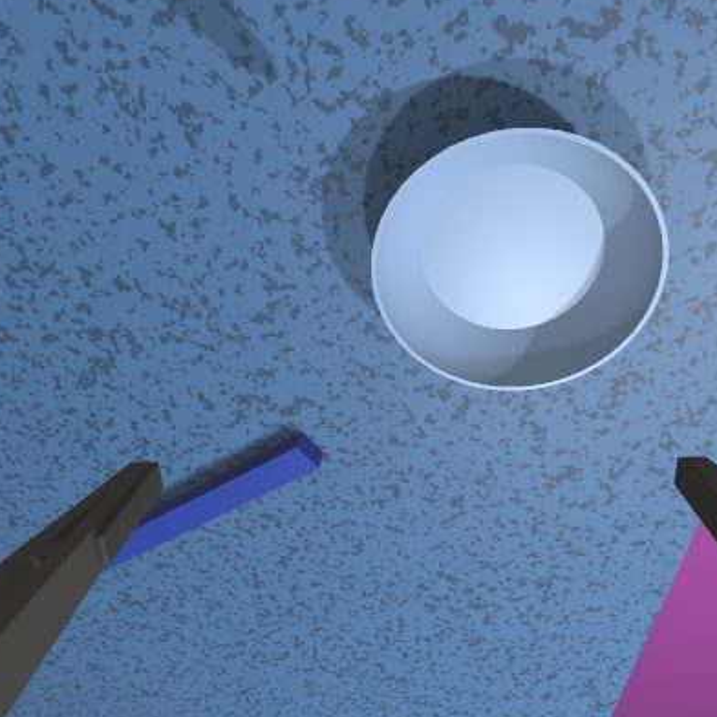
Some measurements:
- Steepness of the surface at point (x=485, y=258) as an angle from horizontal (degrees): 0
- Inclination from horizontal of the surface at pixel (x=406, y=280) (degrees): 46
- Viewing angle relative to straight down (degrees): 37
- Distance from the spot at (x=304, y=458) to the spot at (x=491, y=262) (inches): 5.4
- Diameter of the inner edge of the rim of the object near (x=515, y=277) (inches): 4.0
